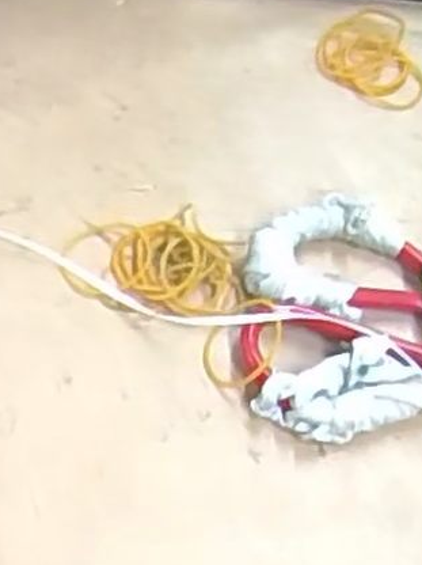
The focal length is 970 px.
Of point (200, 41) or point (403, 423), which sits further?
point (200, 41)

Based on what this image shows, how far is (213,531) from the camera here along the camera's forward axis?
1.319 feet

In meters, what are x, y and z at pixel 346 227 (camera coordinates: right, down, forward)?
(0.067, -0.027, 0.479)

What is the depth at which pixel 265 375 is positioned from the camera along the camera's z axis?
427 millimetres

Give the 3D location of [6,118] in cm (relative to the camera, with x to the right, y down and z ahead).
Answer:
(-10.9, -8.7, 51.9)

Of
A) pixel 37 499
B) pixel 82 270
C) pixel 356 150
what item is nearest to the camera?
pixel 37 499

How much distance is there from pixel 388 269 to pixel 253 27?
0.18 m

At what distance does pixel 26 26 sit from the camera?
0.56m

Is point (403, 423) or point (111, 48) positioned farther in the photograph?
point (111, 48)

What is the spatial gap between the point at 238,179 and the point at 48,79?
123 millimetres

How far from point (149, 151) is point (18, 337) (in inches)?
4.97

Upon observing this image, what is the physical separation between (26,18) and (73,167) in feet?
0.38

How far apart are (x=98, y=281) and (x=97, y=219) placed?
0.04 meters

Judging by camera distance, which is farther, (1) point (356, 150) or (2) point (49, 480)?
(1) point (356, 150)

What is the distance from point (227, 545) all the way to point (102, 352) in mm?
105

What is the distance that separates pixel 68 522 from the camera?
0.40 metres

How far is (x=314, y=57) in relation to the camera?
0.56 meters

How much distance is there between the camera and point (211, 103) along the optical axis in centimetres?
53.2

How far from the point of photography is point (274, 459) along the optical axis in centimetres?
42.4

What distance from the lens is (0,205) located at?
48.7cm

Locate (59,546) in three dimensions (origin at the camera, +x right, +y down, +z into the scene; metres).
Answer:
(-0.062, 0.107, 0.394)

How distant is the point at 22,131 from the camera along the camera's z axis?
516mm

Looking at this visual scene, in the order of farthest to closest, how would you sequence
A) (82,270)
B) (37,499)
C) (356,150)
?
(356,150), (82,270), (37,499)
